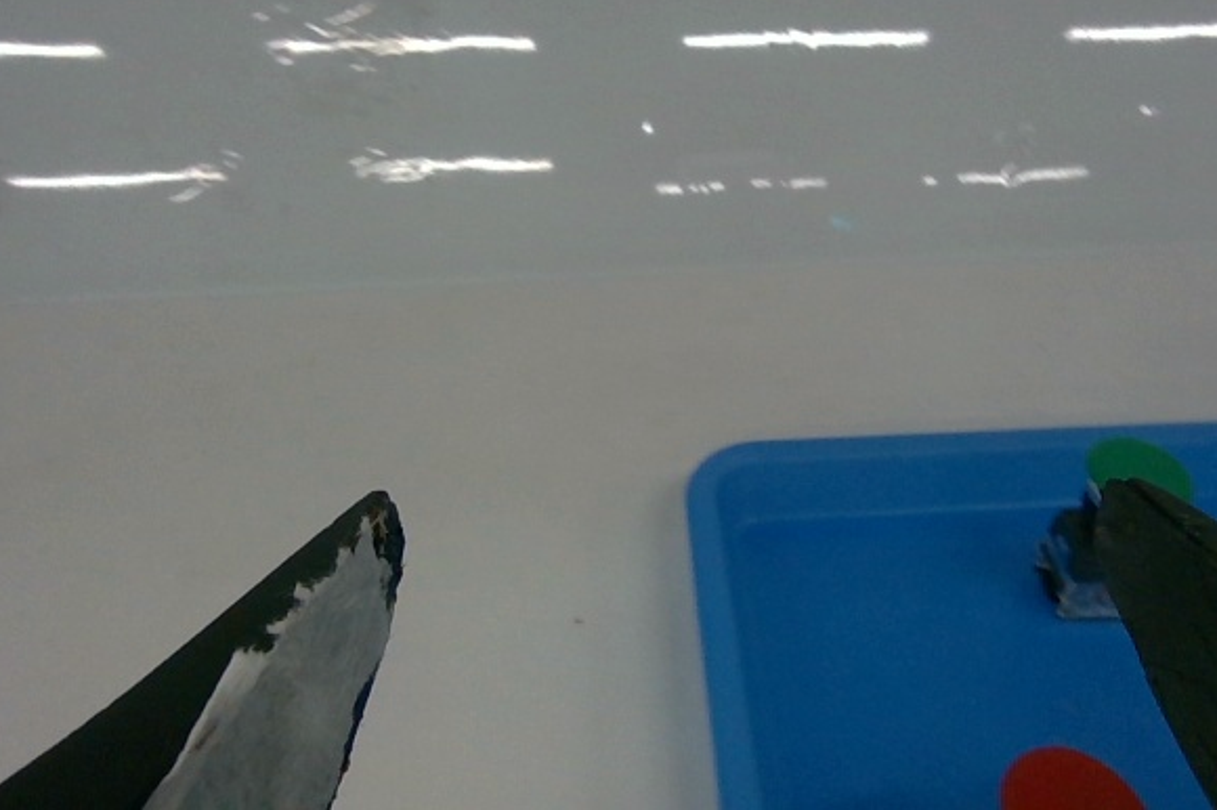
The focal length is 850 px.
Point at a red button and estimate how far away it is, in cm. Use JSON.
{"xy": [1054, 777], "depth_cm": 22.7}
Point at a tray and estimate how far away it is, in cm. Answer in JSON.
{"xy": [890, 653], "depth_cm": 33.9}
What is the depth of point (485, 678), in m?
0.331
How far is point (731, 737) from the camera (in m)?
0.278
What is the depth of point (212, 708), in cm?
6.7
